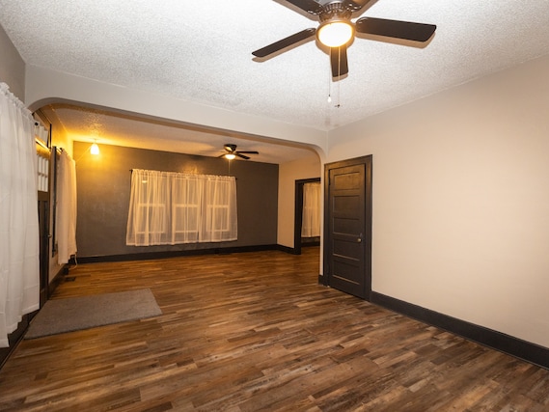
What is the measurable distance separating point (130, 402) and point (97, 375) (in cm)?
53

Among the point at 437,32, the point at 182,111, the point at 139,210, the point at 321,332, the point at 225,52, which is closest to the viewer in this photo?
the point at 437,32

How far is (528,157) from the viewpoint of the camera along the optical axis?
7.85ft

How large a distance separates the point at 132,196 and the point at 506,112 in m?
7.03

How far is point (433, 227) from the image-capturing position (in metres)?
3.17

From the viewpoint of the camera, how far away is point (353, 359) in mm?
2419

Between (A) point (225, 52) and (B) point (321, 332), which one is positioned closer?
(A) point (225, 52)

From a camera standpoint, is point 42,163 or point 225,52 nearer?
point 225,52

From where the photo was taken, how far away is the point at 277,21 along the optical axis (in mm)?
2006

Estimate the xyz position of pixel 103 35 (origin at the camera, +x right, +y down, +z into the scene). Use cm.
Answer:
(-140, -140, 226)

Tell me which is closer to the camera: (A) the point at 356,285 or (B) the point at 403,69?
(B) the point at 403,69

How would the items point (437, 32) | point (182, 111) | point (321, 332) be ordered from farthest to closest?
point (182, 111), point (321, 332), point (437, 32)

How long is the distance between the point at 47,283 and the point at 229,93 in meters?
3.68

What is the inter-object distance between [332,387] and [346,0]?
8.55 feet

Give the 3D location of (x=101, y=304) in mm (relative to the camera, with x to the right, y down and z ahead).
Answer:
(-2355, 1347, 3761)

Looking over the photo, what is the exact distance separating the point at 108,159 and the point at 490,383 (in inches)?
300

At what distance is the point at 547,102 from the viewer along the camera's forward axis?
7.49 ft

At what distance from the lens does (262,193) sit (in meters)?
8.56

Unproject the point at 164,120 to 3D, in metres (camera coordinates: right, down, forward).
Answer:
(-1.41, -1.11, 3.51)

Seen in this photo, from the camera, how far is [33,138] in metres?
2.58

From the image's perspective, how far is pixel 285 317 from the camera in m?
3.34

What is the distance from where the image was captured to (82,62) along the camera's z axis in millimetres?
2692

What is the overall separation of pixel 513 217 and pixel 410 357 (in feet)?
5.42
